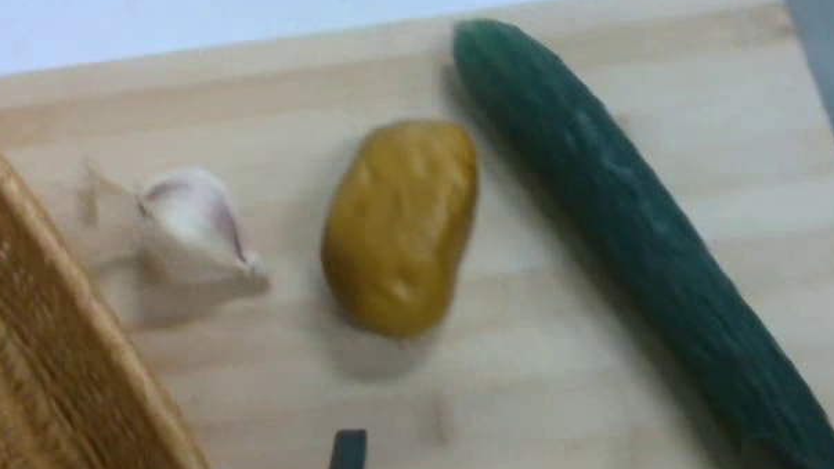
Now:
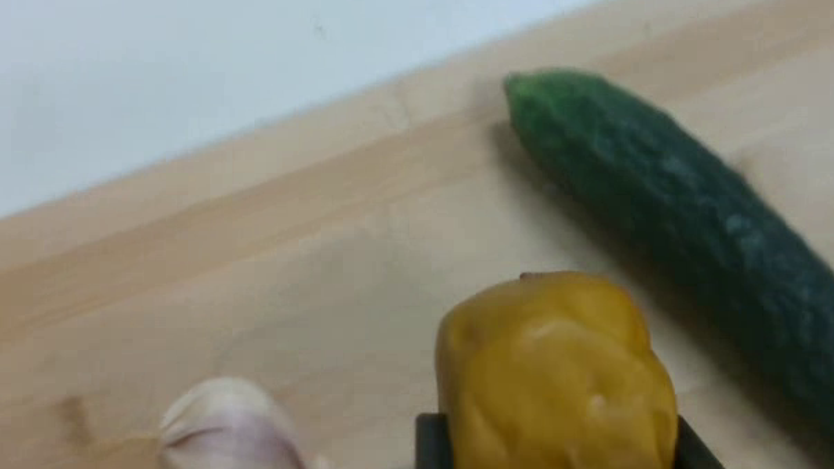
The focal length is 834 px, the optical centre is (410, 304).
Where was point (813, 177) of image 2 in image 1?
[675, 139]
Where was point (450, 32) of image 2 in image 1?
[431, 2]
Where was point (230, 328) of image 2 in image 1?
[219, 163]
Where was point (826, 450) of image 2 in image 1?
[642, 328]
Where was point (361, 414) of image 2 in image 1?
[298, 238]
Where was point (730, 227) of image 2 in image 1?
[579, 121]
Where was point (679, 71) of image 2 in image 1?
[591, 53]
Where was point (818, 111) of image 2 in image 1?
[688, 96]
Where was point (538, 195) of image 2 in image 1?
[467, 116]
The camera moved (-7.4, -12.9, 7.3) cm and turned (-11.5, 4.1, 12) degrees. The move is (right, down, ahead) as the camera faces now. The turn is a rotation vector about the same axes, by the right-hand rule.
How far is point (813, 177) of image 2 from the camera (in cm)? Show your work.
In image 1: (675, 139)
Lens distortion: small
Without the rotation = (675, 139) rotated by (11.5, -4.1, -12) degrees = (567, -88)
Parallax in y = -88 - 177 = -265 px
Pixels from centre = -88 - 304 = -392 px
Depth = (focal length × move down - pixels from centre × move ahead) / parallax = (834 × (-12.9) - (-392) × 7.3) / (-265) = (-10758.6 - (-2861.6)) / (-265) = -7897 / (-265) = 29.8 cm
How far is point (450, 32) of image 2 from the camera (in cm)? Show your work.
In image 1: (431, 2)
Lens distortion: small
Without the rotation = (431, 2) rotated by (11.5, -4.1, -12) degrees = (282, -196)
Parallax in y = -196 - 32 = -228 px
Pixels from centre = -196 - 304 = -500 px
Depth = (focal length × move down - pixels from centre × move ahead) / parallax = (834 × (-12.9) - (-500) × 7.3) / (-228) = (-10758.6 - (-3650)) / (-228) = -7108.6 / (-228) = 31.2 cm
